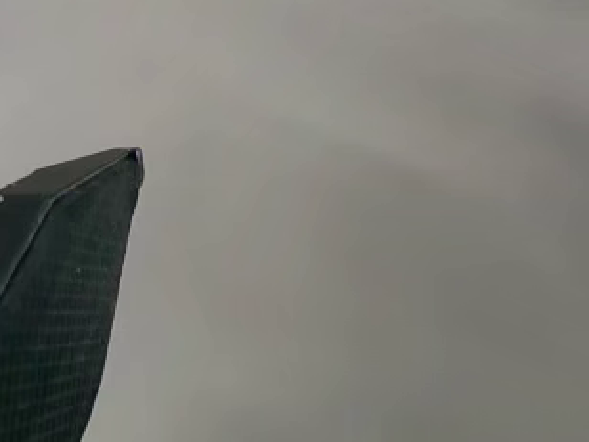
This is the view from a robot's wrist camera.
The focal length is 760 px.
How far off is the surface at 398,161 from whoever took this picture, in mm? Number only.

161

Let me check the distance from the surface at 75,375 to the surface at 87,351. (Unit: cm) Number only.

0.4

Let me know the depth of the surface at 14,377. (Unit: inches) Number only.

2.6

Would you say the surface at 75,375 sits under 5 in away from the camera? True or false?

true

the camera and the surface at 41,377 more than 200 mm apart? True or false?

false

